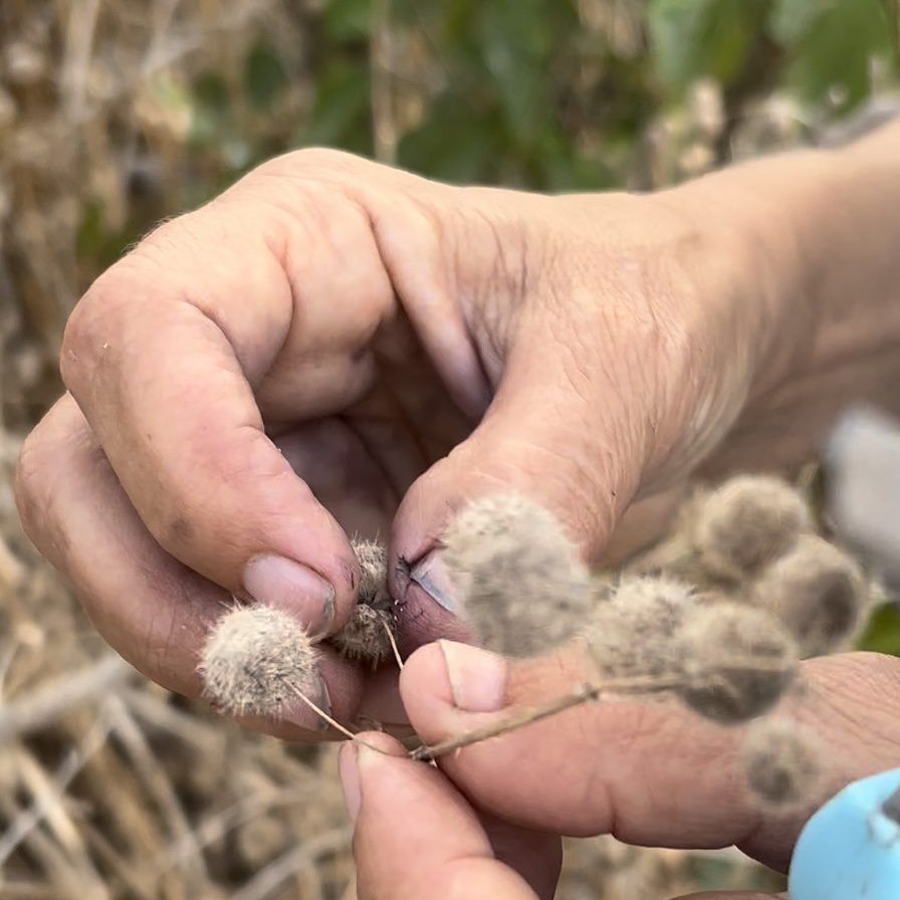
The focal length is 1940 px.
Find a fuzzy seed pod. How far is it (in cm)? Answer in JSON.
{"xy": [517, 576], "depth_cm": 24.6}
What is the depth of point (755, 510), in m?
0.258
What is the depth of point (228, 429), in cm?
29.4
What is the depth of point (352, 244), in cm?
33.9
